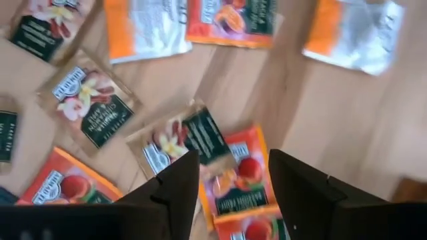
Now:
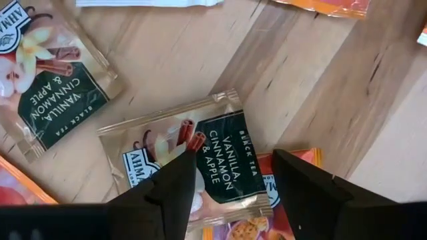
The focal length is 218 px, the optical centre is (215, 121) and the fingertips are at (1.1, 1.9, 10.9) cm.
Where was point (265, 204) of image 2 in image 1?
[232, 162]
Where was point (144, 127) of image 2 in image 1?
[151, 131]
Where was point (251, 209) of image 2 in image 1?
[224, 165]
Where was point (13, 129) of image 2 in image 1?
[78, 139]
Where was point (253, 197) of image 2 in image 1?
[224, 158]
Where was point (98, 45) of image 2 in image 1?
[124, 83]
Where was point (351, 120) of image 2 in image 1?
[278, 105]
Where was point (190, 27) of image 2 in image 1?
[175, 66]
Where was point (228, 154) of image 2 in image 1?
[204, 135]
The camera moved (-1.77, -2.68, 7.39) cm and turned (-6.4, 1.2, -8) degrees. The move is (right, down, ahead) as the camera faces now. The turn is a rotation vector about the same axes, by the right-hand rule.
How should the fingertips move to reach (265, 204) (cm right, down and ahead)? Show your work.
Same point in image 1: (232, 162)
Lens distortion: small
Corrected for the turn = (232, 162) rotated by (6.4, -1.2, 8) degrees = (223, 139)
Parallax in y = 139 − 204 = -65 px
Pixels from centre = 139 − 121 = 18 px
Depth = (focal length × move down − pixels from centre × move ahead) / parallax = (218 × (-2.68) − 18 × 7.39) / (-65) = (-584.24 − 133.02) / (-65) = -717.26 / (-65) = 11.0 cm
Right of the camera = (x − centre x) × depth / focal length = (265 − 215) × 11.0 / 218 = 2.5 cm
Down from the camera = (y − centre y) × depth / focal length = (204 − 121) × 11.0 / 218 = 4.2 cm
Offset = (right, down, depth) − fingertips = (2.5, 4.2, 11.0) − (1.1, 1.9, 10.9) = (1.4, 2.3, 0.1) cm
Would closing now pinch that exact spot? no
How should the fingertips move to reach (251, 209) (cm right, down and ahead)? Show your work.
Same point in image 1: (224, 165)
Lens distortion: small
Corrected for the turn = (224, 165) rotated by (6.4, -1.2, 8) degrees = (215, 141)
Parallax in y = 141 − 209 = -68 px
Pixels from centre = 141 − 121 = 20 px
Depth = (focal length × move down − pixels from centre × move ahead) / parallax = (218 × (-2.68) − 20 × 7.39) / (-68) = (-584.24 − 147.8) / (-68) = -732.04 / (-68) = 10.8 cm
Right of the camera = (x − centre x) × depth / focal length = (251 − 215) × 10.8 / 218 = 1.8 cm
Down from the camera = (y − centre y) × depth / focal length = (209 − 121) × 10.8 / 218 = 4.4 cm
Offset = (right, down, depth) − fingertips = (1.8, 4.4, 10.8) − (1.1, 1.9, 10.9) = (0.7, 2.5, -0.1) cm
Would closing now pinch that exact spot? no
